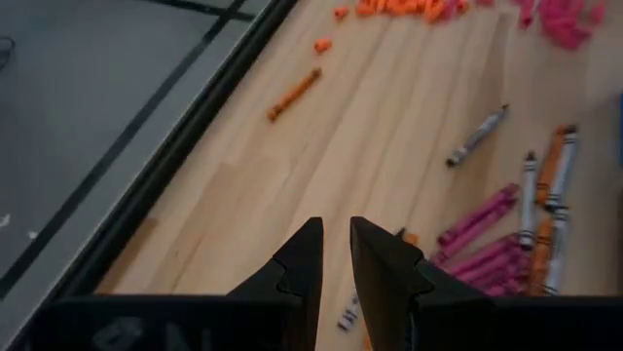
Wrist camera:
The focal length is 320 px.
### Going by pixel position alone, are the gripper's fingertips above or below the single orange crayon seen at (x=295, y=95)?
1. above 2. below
2

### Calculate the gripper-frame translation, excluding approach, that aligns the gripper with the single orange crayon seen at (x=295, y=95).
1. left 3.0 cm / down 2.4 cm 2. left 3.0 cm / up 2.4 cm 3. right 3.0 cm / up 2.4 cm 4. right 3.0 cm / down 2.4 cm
2

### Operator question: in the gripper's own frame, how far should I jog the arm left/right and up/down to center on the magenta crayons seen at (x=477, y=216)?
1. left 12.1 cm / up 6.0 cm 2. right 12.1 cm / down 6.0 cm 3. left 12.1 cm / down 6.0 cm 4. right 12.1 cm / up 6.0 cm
2

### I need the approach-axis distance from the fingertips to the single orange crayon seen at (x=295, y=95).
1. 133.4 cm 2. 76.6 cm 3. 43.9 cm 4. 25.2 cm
4

